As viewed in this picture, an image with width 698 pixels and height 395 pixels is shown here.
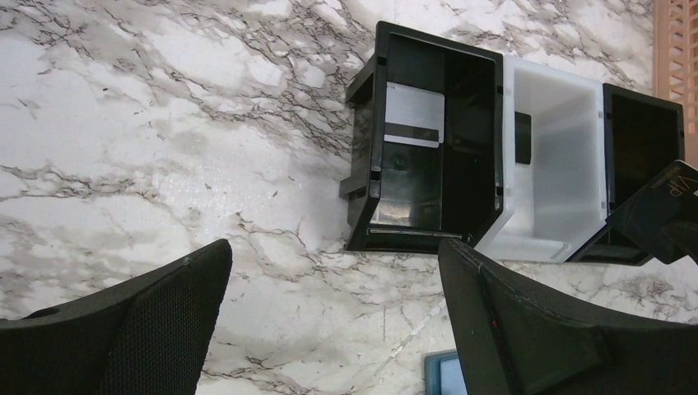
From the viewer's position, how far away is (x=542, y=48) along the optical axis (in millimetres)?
437

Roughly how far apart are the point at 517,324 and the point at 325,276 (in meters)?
0.250

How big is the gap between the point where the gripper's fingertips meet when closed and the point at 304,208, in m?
0.176

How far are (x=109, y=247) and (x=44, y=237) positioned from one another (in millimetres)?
42

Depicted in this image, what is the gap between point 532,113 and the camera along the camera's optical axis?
0.407 metres

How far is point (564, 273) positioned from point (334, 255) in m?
0.278

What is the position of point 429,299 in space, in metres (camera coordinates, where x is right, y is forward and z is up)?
(0.076, 0.352, -0.096)

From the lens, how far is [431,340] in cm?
34.8

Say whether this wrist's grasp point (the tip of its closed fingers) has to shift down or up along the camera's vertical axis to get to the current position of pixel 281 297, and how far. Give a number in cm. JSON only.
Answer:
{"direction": "down", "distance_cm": 6.4}

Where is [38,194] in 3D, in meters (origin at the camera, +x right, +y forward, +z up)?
(-0.230, 0.258, 0.005)

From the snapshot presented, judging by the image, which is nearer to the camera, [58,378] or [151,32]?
[58,378]

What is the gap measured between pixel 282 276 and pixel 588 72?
462 mm

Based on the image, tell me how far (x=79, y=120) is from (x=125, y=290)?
25.2 centimetres

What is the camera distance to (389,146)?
0.354m

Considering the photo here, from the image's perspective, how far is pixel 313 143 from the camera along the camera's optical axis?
1.082ft

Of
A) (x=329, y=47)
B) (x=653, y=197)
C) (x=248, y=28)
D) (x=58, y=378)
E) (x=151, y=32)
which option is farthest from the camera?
(x=329, y=47)

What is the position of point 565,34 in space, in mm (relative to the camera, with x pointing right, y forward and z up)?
(272, 452, 214)

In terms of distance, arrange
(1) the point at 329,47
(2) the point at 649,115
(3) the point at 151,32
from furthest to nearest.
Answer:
(2) the point at 649,115 > (1) the point at 329,47 > (3) the point at 151,32

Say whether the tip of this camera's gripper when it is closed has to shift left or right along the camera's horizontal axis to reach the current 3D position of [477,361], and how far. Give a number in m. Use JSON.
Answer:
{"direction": "right", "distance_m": 0.045}

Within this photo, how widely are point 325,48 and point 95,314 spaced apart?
0.323 meters

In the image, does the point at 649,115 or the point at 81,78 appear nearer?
the point at 81,78

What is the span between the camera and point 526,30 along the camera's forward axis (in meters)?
0.432

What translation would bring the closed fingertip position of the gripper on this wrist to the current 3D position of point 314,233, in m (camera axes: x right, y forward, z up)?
(-0.027, 0.172, -0.010)

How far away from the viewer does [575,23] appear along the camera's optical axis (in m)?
0.461

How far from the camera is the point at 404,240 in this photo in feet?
1.007

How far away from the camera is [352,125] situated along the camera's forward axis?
344mm

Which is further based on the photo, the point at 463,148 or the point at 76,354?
the point at 463,148
